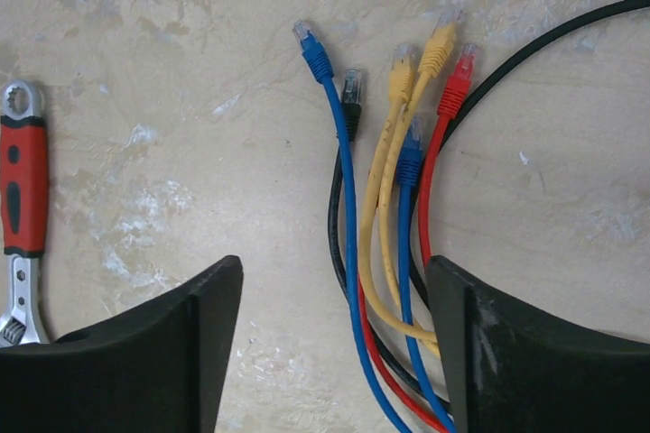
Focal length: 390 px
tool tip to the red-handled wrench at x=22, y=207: 28.3 cm
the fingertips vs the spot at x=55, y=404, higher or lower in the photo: higher
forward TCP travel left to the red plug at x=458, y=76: 13.0 cm
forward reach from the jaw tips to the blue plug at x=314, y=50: 15.5 cm
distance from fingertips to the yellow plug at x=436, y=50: 15.3 cm
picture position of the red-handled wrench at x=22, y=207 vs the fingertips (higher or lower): higher
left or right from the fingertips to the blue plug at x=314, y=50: left
